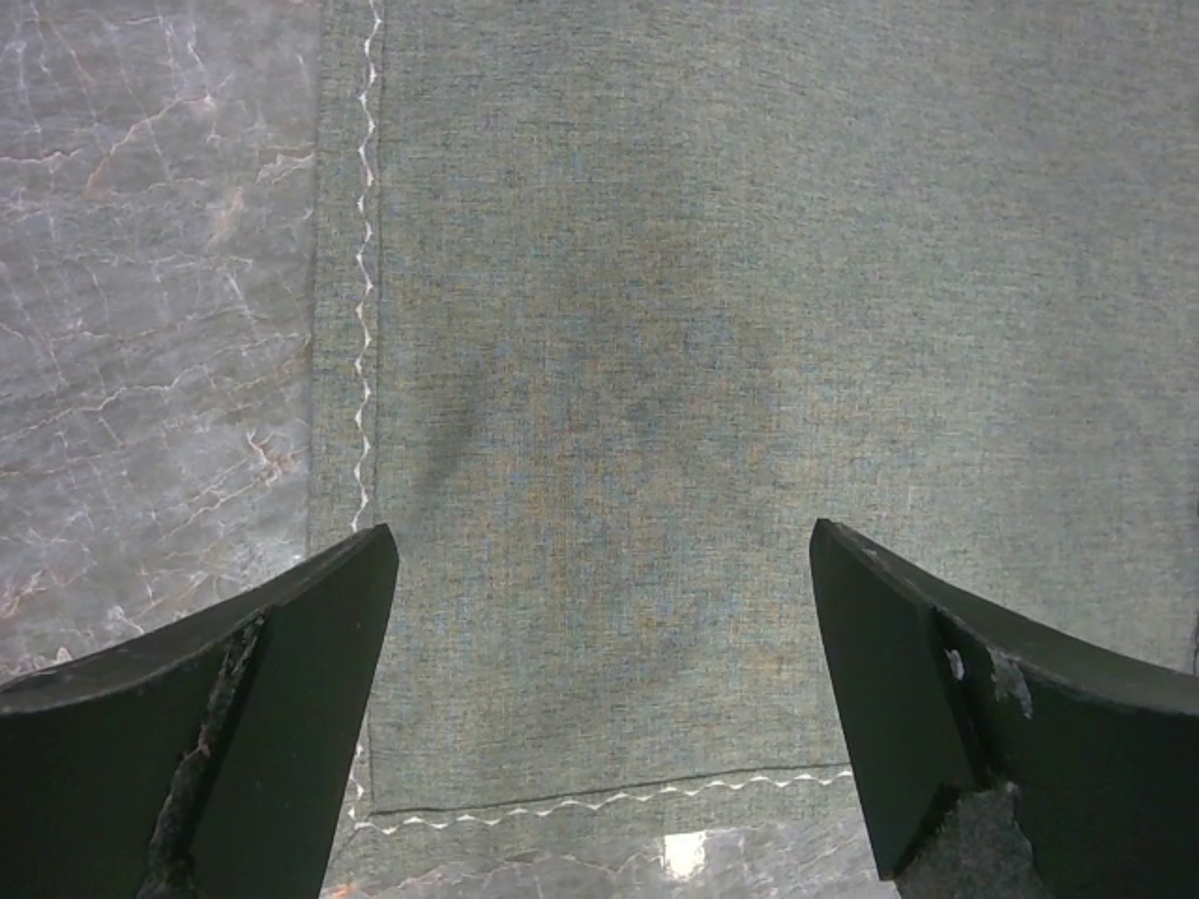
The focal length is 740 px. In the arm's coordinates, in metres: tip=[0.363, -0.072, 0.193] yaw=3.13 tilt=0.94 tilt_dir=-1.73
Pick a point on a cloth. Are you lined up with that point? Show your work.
Cloth: pixel (688, 280)
Going straight down, the gripper lands at: (527, 512)
Gap right in the picture ≈ 0.074 m
Gap up in the picture ≈ 0.108 m
Picture right, in the arm's axes = (cos(yaw), sin(yaw)) = (cos(3.13), sin(3.13)) = (-1.000, 0.012)
Picture up, in the arm's axes = (-sin(yaw), cos(yaw)) = (-0.012, -1.000)
Move = gap right × picture right + gap up × picture up = 0.074 × (-1.000, 0.012) + 0.108 × (-0.012, -1.000) = (-0.075, -0.107) m
Target = tip + move = (0.363, -0.072) + (-0.075, -0.107) = (0.288, -0.179) m
Length of the move = √((-0.075)² + (-0.107)²) = 0.131 m
Lined up (within 0.02 m)? 0.131 ≥ 0.02, so no
